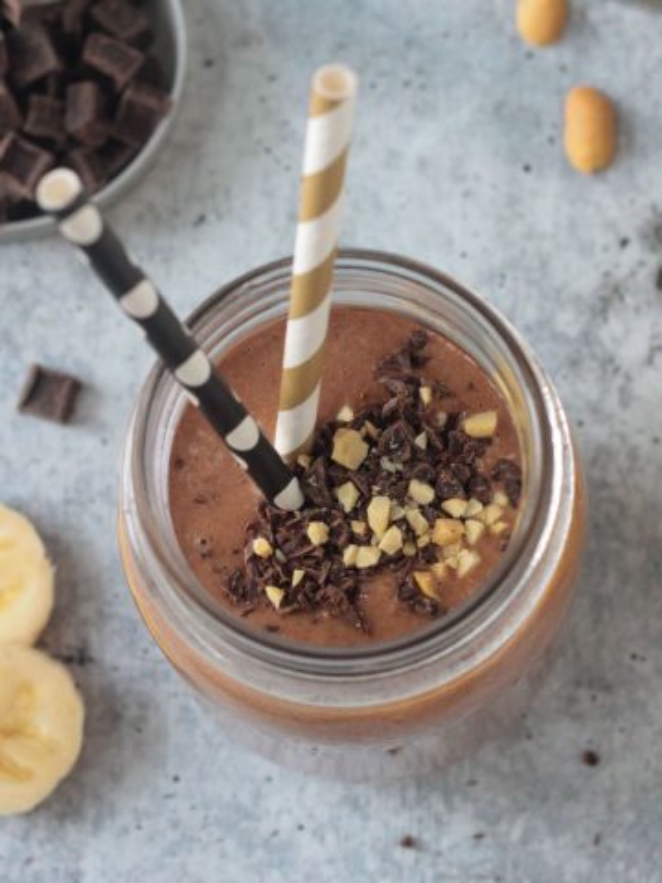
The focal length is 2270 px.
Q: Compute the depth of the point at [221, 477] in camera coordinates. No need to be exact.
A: 432mm
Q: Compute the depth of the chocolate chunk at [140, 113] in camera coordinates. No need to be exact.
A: 513mm
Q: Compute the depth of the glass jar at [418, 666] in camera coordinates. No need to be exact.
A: 399mm
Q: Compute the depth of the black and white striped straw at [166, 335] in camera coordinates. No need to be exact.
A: 362mm
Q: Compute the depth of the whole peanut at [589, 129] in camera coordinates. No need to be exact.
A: 512mm
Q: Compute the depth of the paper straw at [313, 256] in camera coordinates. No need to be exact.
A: 371mm
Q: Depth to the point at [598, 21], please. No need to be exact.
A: 525mm
